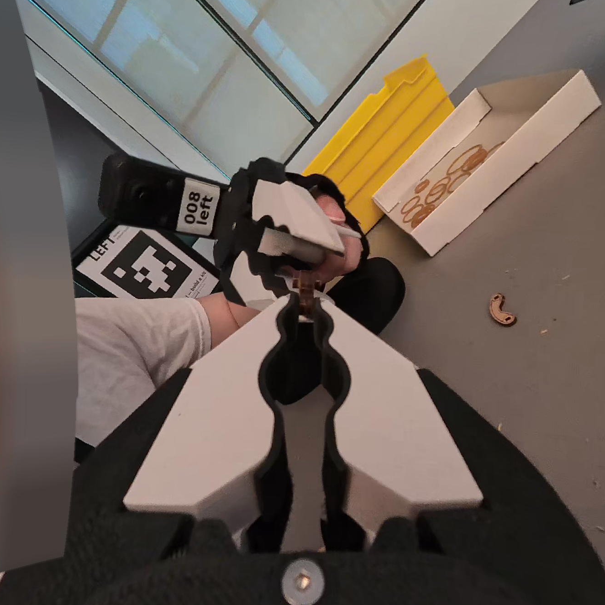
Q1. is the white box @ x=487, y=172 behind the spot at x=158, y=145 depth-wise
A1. no

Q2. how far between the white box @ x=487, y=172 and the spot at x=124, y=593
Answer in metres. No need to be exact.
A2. 0.35

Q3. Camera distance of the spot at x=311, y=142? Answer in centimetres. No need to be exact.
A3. 273

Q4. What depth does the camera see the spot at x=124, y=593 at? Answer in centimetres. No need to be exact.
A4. 5

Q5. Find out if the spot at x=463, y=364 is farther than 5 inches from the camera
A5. yes

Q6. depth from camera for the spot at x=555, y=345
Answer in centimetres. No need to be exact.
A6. 19

